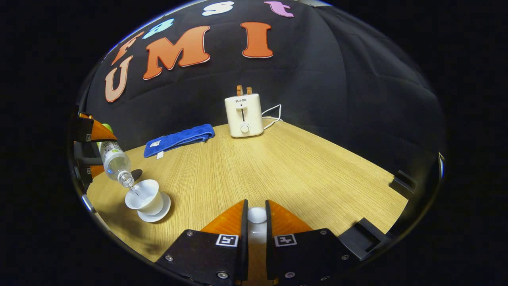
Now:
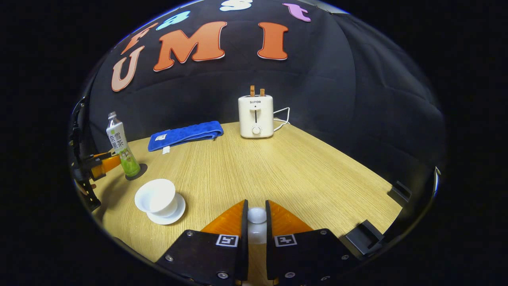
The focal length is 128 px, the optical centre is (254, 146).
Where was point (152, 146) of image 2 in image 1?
[147, 153]
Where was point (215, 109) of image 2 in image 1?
[207, 112]
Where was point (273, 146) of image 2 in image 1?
[262, 144]
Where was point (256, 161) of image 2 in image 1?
[244, 159]
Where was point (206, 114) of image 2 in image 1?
[197, 118]
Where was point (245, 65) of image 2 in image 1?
[231, 66]
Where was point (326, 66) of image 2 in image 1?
[314, 60]
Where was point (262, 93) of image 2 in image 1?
[248, 92]
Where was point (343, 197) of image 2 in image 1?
[336, 191]
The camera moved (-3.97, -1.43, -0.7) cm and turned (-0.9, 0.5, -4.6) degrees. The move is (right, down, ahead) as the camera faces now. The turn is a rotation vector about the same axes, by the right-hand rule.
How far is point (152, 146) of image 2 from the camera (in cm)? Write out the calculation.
Match in image 1: (147, 153)
Lens distortion: too large to triangulate
Depth ≈ 42.7 cm
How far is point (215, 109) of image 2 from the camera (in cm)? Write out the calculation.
Match in image 1: (207, 112)
Lens distortion: too large to triangulate
Depth ≈ 63.8 cm
